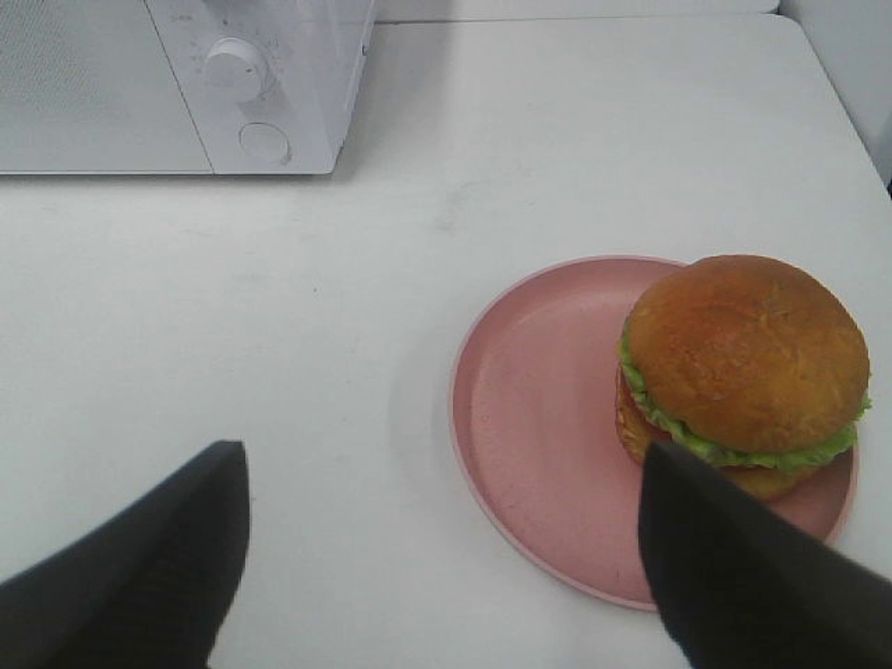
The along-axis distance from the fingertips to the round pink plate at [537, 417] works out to 24.5 centimeters.
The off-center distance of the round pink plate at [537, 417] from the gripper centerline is 5.7 centimeters right.
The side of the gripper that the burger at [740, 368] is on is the right.
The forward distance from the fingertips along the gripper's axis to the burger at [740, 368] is 17.0 centimeters.
